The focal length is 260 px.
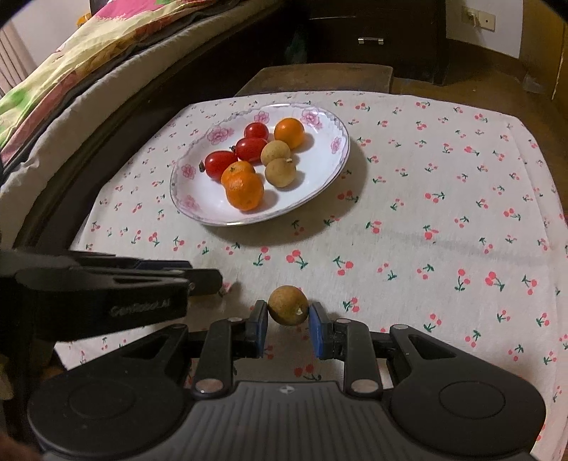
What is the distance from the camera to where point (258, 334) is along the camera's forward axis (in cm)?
10.2

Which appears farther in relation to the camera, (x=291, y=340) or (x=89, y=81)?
(x=89, y=81)

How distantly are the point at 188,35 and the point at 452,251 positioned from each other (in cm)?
58.9

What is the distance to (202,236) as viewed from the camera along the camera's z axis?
243mm

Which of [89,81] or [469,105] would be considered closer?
[89,81]

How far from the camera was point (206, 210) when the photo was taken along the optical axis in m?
0.240

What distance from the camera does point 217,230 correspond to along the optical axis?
243mm

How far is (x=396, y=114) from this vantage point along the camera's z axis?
0.908 ft

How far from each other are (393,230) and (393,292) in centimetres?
5.3

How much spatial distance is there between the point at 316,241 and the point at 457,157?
0.178 meters

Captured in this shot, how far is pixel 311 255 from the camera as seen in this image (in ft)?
0.683

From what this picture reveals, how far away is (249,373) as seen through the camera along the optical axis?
172 millimetres

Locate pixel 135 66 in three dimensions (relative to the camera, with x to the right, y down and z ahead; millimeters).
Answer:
(-260, -312, 320)

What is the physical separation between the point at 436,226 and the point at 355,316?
102mm

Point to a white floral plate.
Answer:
[327,167]

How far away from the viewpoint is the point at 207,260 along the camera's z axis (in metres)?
0.229

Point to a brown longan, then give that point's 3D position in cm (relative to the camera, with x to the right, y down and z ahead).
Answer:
(288,306), at (0.1, 3.2, 14.0)

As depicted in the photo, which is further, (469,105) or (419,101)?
(469,105)

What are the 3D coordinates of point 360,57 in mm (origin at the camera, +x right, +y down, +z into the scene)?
(278, -716, 783)

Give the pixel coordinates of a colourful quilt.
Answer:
(71, 60)
